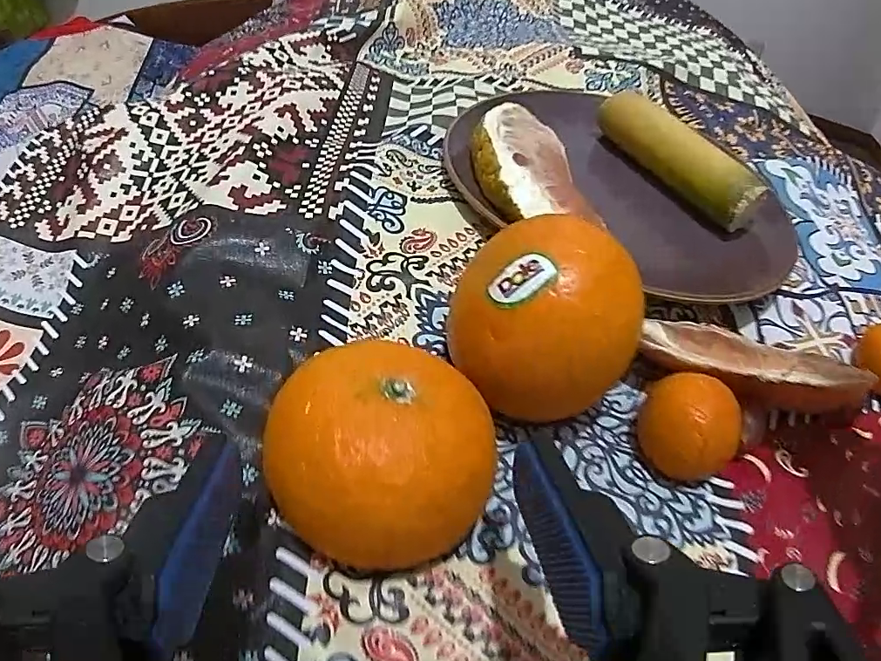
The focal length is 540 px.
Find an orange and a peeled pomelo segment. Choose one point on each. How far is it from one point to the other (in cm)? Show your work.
Orange: at (376, 439), depth ≈ 12.2 cm
Peeled pomelo segment: at (782, 379), depth ≈ 14.7 cm
Gap in the image plane ≈ 14.0 cm
Depth gap = 14.7 − 12.2 = 2.5 cm
Total distance = √(gap in the image plane² + depth gap²) = √(14.0² + 2.5²) = 14.2 cm
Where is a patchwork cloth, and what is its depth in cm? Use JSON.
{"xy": [163, 254], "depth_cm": 20.8}
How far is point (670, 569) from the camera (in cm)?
6.6
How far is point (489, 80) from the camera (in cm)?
35.2
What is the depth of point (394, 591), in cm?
13.1
